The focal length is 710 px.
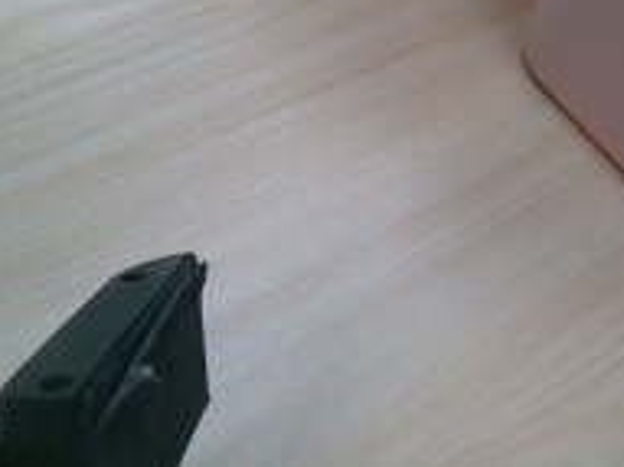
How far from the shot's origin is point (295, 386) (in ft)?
0.584

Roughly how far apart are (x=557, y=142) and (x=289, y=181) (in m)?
0.096

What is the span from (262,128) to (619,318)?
0.400ft

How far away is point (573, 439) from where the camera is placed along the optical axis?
7.36 inches

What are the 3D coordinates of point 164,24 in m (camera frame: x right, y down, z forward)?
(-0.044, -0.064, 0.223)

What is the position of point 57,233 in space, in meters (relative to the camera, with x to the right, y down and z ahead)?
(-0.063, 0.000, 0.184)

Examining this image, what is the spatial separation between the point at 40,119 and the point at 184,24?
5.4 cm

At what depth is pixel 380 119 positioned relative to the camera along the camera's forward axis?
22.4 centimetres

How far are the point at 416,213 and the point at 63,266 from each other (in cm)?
9.8

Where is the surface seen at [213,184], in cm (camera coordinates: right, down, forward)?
(-2.7, -1.3, 20.0)

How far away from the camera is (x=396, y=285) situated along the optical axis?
0.648 feet

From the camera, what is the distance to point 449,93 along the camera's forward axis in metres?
0.235

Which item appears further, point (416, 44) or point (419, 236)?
point (416, 44)

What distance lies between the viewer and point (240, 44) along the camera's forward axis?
0.225 m

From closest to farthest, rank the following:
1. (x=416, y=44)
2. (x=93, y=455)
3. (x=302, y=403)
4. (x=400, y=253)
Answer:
(x=93, y=455) < (x=302, y=403) < (x=400, y=253) < (x=416, y=44)

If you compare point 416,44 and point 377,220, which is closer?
point 377,220

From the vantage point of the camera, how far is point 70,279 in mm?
179

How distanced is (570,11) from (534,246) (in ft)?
0.251

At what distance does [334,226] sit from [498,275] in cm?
5.1

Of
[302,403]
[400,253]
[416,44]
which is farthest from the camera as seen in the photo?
[416,44]

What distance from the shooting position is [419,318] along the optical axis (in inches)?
7.65

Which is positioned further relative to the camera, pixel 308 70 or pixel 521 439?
pixel 308 70

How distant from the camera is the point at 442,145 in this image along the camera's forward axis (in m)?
0.224
